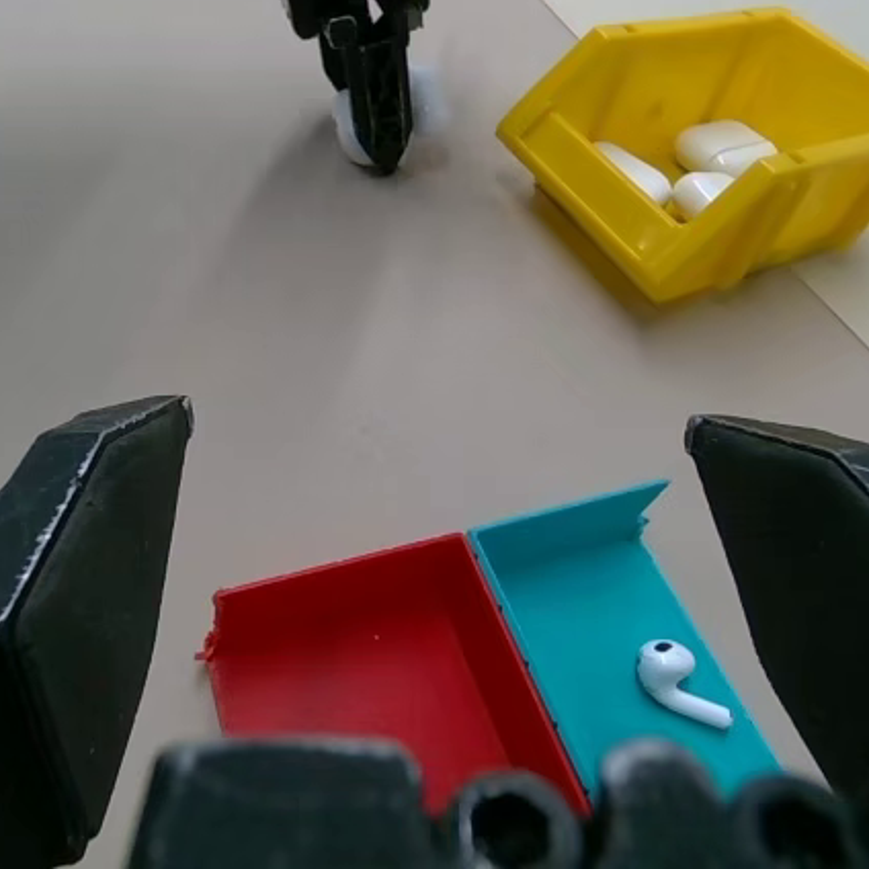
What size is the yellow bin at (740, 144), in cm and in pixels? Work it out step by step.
Real span: about 15.3 cm
Edges: (621, 25), (842, 245)
Span in the image = sqrt((842 - 621)^2 + (245 - 25)^2) = 312 px
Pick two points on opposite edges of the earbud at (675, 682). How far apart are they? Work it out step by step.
Real span: about 2.6 cm
Edges: (649, 641), (701, 722)
Span in the image = sqrt((701 - 649)^2 + (722 - 641)^2) = 96 px
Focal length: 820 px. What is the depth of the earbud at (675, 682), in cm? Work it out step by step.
Depth = focal length * real span / span in the image = 820 * 2.6 / 96 = 22.2 cm
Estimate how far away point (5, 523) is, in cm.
6.4
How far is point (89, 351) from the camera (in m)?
0.291
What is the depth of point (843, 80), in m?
0.389
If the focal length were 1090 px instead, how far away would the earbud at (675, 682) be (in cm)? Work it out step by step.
Depth = focal length * real span / span in the image = 1090 * 2.6 / 96 = 29.5 cm
